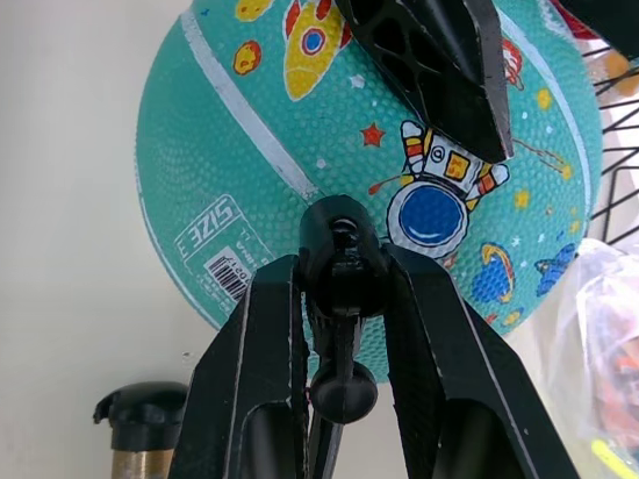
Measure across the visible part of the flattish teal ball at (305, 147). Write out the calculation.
Physical span ≈ 13.6 cm
Edges: (137, 147), (601, 147)
Span in pixels = 601 - 137 = 464 px
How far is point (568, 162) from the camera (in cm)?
11.9
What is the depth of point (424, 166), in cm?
10.9
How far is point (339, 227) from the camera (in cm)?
9.6
